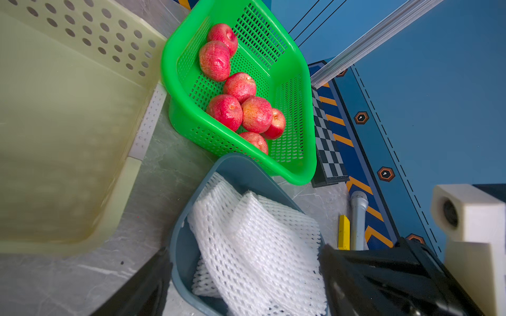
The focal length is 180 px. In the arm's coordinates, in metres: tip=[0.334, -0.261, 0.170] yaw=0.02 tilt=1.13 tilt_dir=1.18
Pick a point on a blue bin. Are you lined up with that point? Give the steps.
Blue bin: at (241, 171)
Going straight down, the gripper lands at: (158, 258)
Offset right in the picture ≈ 0.077 m
Offset up in the picture ≈ 0.104 m
Picture right, in the arm's axes = (cos(yaw), sin(yaw)) = (cos(0.02), sin(0.02)) = (1.000, 0.020)
Picture up, in the arm's axes = (-sin(yaw), cos(yaw)) = (-0.020, 1.000)
Move = offset right · picture right + offset up · picture up = 0.077 · (1.000, 0.020) + 0.104 · (-0.020, 1.000) = (0.075, 0.106) m
New position = tip + move = (0.334, -0.261) + (0.075, 0.106) = (0.409, -0.155) m
Distance to move = √(0.075² + 0.106²) = 0.130 m
Lined up (within 0.02 m)? 0.130 ≥ 0.02, so no
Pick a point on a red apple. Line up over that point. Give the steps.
Red apple: at (213, 53)
Going straight down, the gripper lands at: (158, 258)
Offset right in the picture ≈ 0.006 m
Offset up in the picture ≈ 0.286 m
Picture right, in the arm's axes = (cos(yaw), sin(yaw)) = (cos(0.02), sin(0.02)) = (1.000, 0.020)
Picture up, in the arm's axes = (-sin(yaw), cos(yaw)) = (-0.020, 1.000)
Move = offset right · picture right + offset up · picture up = 0.006 · (1.000, 0.020) + 0.286 · (-0.020, 1.000) = (0.000, 0.286) m
New position = tip + move = (0.334, -0.261) + (0.000, 0.286) = (0.334, 0.025) m
Distance to move = √(0.000² + 0.286²) = 0.286 m
Lined up already (within 0.02 m)? 0.286 ≥ 0.02, so no
